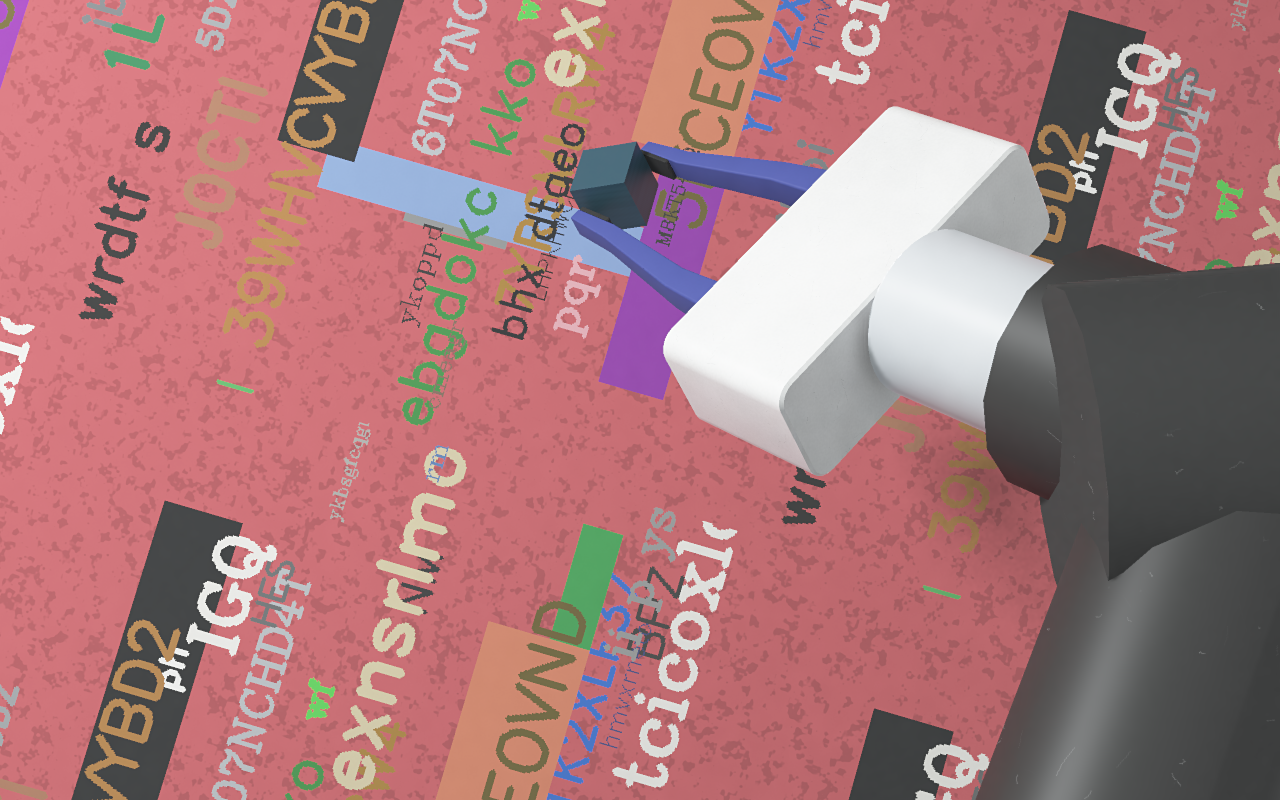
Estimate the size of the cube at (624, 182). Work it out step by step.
Real span ≈ 3.1 cm
Endpoints: (577, 167), (655, 193)
Span in the image = √((655 - 577)² + (193 - 167)²) = 82 px
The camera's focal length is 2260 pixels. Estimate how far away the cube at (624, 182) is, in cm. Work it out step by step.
Depth = focal length × real span / span in the image = 2260 × 3.1 / 82 = 85.4 cm
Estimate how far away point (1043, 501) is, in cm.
68.8
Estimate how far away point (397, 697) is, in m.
0.982
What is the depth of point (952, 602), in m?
0.985
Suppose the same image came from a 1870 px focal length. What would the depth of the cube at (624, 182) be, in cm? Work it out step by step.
Depth = focal length × real span / span in the image = 1870 × 3.1 / 82 = 70.7 cm
